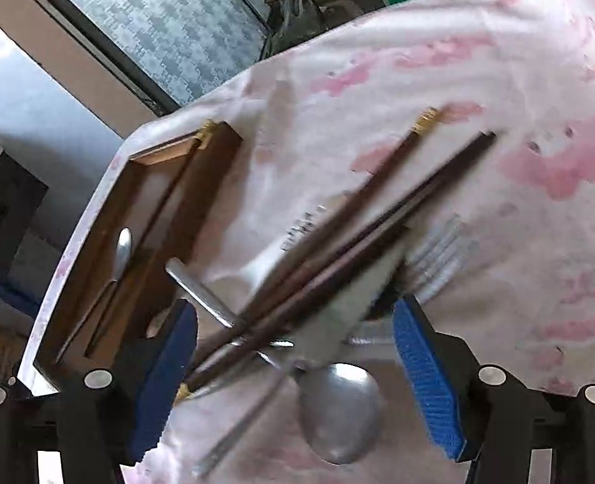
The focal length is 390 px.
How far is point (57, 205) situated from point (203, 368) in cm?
111.1

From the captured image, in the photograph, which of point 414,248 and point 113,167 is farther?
point 113,167

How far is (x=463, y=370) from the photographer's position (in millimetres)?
82

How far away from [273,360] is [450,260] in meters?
0.106

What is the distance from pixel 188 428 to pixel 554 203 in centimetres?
24.0

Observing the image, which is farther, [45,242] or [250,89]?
[45,242]

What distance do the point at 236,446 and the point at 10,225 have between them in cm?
104.9

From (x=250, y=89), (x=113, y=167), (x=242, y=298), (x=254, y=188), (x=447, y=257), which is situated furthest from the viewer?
(x=113, y=167)

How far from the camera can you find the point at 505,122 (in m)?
0.191

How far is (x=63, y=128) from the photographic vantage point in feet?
2.525

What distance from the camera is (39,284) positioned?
1098 mm

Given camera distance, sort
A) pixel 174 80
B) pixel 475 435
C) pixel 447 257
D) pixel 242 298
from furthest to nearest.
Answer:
1. pixel 174 80
2. pixel 242 298
3. pixel 447 257
4. pixel 475 435

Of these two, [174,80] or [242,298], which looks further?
[174,80]

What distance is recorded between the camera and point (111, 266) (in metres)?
0.360

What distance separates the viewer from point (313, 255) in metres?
0.224

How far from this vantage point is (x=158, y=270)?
0.911 feet

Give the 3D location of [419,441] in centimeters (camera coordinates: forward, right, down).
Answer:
(14.2, 5.1, 8.6)

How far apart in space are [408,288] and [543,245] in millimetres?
69

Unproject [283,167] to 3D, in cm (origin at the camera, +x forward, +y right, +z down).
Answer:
(28.7, -1.0, -5.7)

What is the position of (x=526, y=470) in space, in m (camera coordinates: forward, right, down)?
(0.051, 0.041, 0.043)

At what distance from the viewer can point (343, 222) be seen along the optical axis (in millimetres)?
226

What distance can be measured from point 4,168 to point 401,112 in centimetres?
110.1

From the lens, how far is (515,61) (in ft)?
0.672
